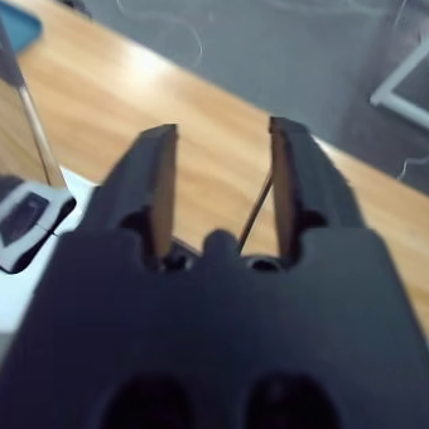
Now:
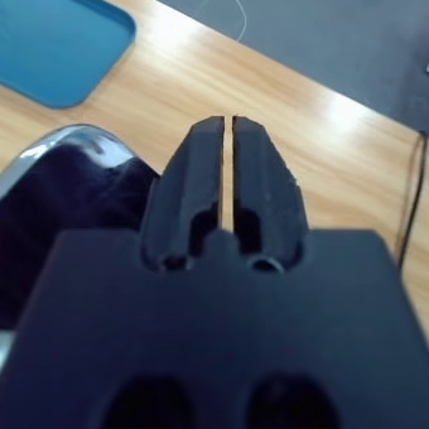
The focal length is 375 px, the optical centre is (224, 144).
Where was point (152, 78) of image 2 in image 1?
[48, 69]
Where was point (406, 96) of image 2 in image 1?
[350, 124]
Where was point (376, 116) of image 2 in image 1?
[250, 110]
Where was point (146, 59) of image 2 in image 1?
[47, 54]
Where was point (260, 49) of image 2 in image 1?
[213, 78]
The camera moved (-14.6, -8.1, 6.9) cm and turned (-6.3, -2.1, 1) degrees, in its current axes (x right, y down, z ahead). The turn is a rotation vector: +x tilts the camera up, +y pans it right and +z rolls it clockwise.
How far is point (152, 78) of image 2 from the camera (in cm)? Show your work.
Same point in image 1: (48, 69)
Lens distortion: small
Without the rotation = (48, 69) rotated by (6.3, 2.1, -1) degrees = (58, 30)
Disparity in x = 58 - 152 = -94 px
Pixels from centre = 58 - 224 = -166 px
Depth = (focal length * move right - pixels from centre * move ahead) / disparity = (375 * (-14.6) - (-166) * 6.9) / (-94) = (-5475 - (-1145.4)) / (-94) = -4329.6 / (-94) = 46.1 cm
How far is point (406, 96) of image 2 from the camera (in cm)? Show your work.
Same point in image 1: (350, 124)
Lens distortion: small
Without the rotation = (350, 124) rotated by (6.3, 2.1, -1) degrees = (366, 79)
Disparity in x = 366 - 406 = -40 px
Pixels from centre = 366 - 224 = 142 px
Depth = (focal length * move right - pixels from centre * move ahead) / disparity = (375 * (-14.6) - 142 * 6.9) / (-40) = (-5475 - 979.8) / (-40) = -6454.8 / (-40) = 161.4 cm
